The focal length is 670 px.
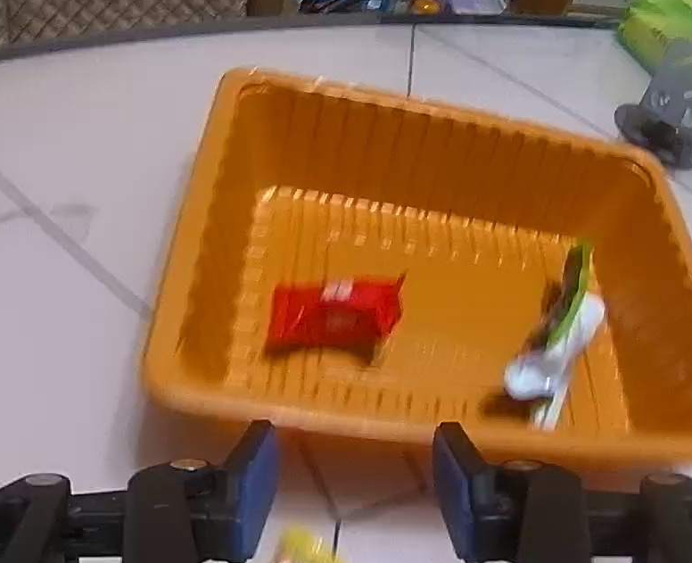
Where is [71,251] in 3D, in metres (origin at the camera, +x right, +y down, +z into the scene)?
(-0.150, -0.016, 0.343)

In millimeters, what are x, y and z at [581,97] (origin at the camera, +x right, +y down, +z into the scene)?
(214, -167, 563)

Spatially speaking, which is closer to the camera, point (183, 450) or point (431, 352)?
point (183, 450)

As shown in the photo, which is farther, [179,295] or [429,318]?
[429,318]

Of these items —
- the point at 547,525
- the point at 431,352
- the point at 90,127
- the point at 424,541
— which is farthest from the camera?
the point at 90,127

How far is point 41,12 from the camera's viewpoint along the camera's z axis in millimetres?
944

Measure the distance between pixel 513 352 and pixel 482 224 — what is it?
0.318 ft

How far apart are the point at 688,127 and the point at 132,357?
46.0cm

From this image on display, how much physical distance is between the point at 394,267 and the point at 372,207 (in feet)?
0.153

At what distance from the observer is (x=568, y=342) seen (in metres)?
0.336

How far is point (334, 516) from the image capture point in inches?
11.13

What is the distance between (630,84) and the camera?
607 mm

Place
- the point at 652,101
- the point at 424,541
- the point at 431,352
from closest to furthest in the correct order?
1. the point at 424,541
2. the point at 431,352
3. the point at 652,101

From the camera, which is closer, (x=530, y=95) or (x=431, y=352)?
(x=431, y=352)

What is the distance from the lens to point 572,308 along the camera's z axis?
1.125 ft

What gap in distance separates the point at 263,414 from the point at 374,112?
0.205 m

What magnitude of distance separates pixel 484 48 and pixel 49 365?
469 mm

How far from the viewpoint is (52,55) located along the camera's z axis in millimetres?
451

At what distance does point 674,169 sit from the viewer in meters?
0.522

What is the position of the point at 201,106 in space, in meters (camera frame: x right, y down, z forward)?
(-0.100, -0.120, 0.442)

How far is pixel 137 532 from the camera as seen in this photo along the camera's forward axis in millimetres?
79

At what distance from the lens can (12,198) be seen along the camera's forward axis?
0.357 metres

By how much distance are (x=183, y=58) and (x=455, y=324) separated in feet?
0.951
